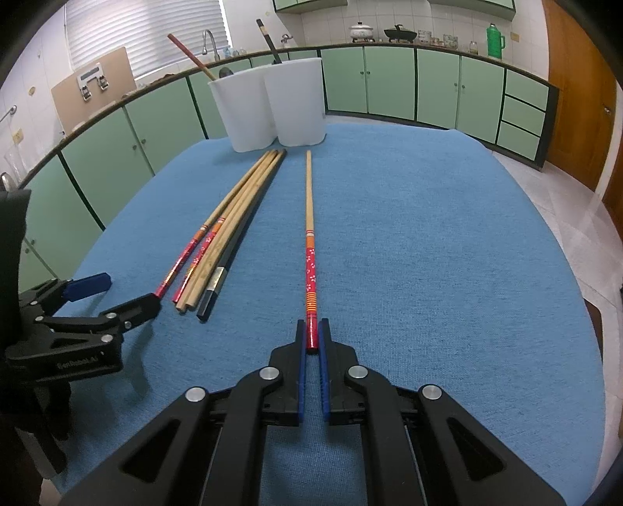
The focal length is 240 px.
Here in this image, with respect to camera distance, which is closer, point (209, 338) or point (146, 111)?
point (209, 338)

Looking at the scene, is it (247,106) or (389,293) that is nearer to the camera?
(389,293)

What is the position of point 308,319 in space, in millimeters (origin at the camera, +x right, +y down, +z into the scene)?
(-2, 30, 128)

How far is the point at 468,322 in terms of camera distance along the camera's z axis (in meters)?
0.114

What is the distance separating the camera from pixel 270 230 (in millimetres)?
189

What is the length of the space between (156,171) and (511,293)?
1.596 m

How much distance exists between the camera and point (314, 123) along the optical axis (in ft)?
0.895

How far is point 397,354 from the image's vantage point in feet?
0.365

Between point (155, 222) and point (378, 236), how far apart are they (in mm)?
243

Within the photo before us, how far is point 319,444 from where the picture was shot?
0.285ft

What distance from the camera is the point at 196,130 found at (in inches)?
48.14

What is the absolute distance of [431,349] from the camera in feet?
0.358

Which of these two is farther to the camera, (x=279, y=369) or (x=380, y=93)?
(x=380, y=93)

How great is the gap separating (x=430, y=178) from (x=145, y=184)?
58.62 inches

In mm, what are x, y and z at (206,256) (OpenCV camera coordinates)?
(-81, -6, 172)

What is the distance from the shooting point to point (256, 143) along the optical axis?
305 millimetres

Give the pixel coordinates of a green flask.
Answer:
[495, 40]

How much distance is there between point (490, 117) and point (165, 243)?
2.152 meters

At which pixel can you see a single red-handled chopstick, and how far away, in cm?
(310,249), 16.3 cm
